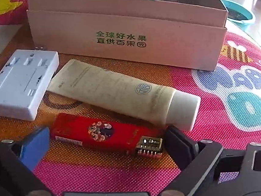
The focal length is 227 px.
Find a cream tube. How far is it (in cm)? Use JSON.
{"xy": [124, 94], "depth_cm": 16.8}
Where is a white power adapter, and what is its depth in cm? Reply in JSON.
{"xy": [23, 83], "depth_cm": 18.3}
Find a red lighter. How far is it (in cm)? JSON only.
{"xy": [103, 133], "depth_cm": 15.4}
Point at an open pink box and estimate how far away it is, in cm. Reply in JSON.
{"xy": [127, 41], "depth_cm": 21.5}
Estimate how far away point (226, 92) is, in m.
0.19
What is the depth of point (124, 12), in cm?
19.9
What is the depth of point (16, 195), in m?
0.06
